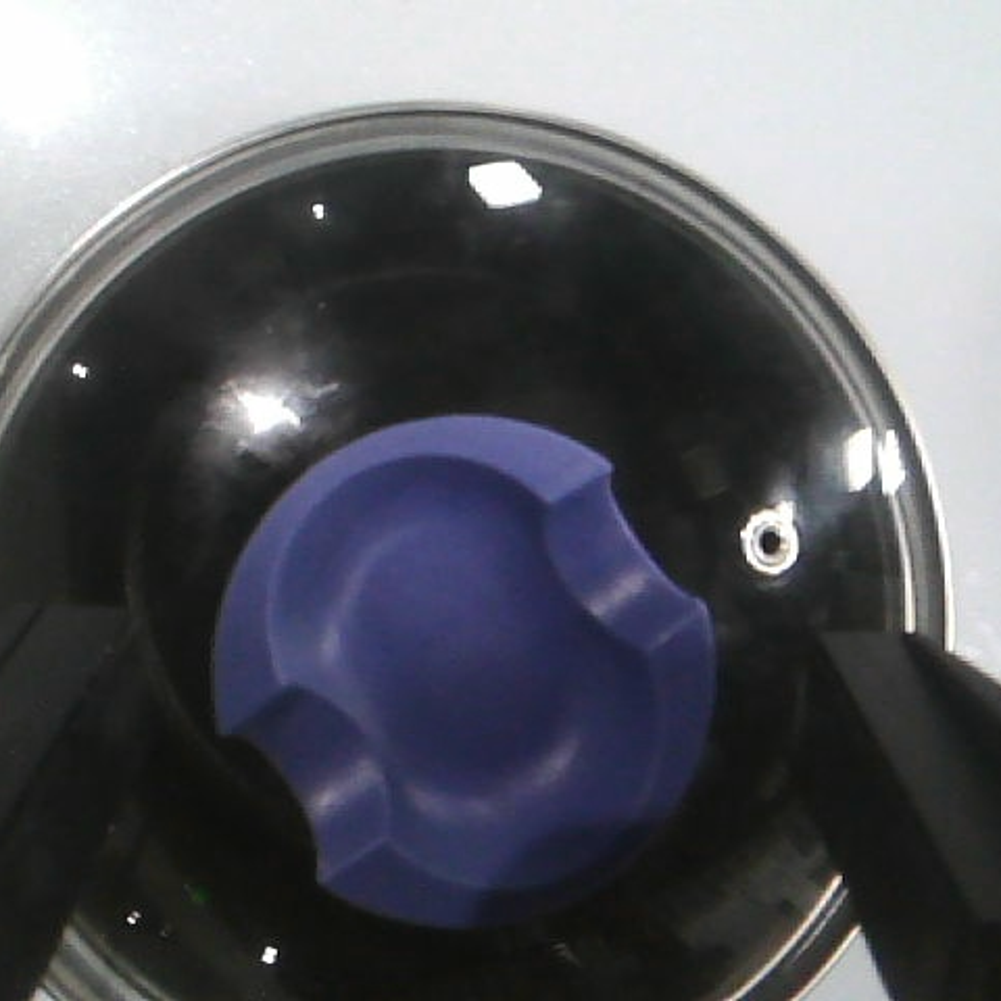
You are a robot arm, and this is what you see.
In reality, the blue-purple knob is 5.2 centimetres wide.
